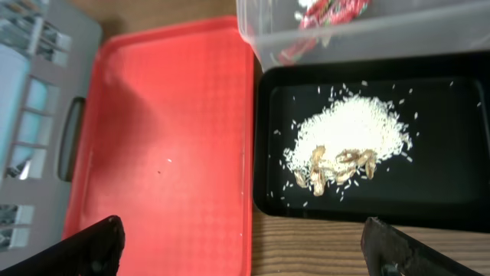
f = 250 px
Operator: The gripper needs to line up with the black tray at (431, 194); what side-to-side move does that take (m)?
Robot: 0.211 metres right
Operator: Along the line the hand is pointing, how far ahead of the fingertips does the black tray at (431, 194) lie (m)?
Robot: around 0.155 metres
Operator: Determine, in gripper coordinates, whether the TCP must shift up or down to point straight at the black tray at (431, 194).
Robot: down
